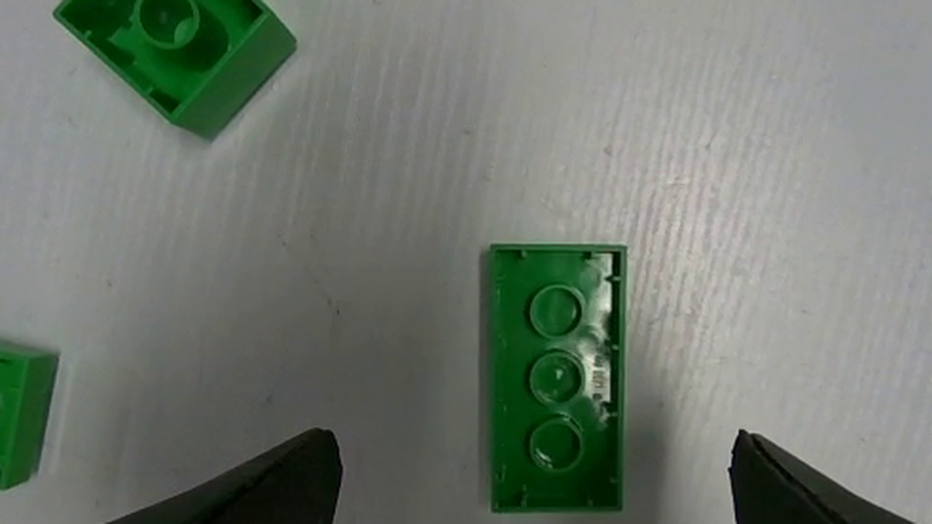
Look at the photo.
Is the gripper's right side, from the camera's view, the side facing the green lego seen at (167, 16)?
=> No
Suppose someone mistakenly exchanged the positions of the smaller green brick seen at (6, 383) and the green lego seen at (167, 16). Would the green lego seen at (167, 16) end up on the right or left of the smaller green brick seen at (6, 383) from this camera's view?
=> Left
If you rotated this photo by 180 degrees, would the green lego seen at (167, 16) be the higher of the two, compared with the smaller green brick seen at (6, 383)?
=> No
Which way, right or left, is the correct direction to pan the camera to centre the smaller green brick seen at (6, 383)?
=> Left
